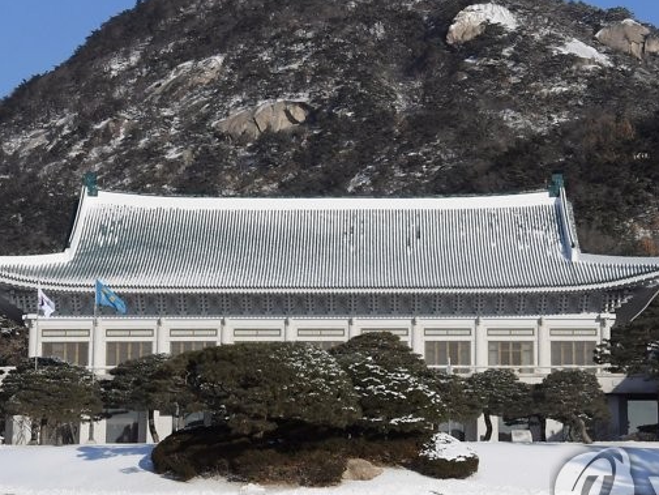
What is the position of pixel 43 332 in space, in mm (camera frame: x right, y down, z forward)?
(-11181, 3318, 58334)

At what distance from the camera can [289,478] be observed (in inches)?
1433

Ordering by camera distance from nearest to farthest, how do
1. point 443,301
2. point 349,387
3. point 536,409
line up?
1. point 349,387
2. point 536,409
3. point 443,301

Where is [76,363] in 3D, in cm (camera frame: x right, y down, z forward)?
(-983, 451, 5787)

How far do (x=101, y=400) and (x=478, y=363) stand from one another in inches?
623

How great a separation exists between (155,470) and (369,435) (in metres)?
5.74

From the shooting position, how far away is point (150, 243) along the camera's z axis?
6084 cm

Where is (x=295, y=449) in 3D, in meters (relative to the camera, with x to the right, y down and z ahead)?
(-0.84, 5.03, 36.91)

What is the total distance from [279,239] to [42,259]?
9545 millimetres

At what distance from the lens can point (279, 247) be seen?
198 ft

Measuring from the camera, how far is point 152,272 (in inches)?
2298

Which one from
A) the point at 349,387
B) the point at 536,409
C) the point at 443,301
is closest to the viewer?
the point at 349,387

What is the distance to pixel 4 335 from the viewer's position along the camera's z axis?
6940 cm

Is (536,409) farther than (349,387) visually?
Yes

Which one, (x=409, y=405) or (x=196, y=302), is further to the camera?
(x=196, y=302)

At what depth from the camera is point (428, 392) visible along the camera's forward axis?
37.9 metres

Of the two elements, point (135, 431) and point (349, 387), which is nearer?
point (349, 387)

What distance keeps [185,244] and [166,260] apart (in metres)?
1.50

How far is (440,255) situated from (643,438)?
36.7 feet

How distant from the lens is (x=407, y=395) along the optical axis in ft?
123

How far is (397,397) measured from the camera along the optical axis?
37385 millimetres

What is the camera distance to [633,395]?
55998 millimetres

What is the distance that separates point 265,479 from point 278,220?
26639mm
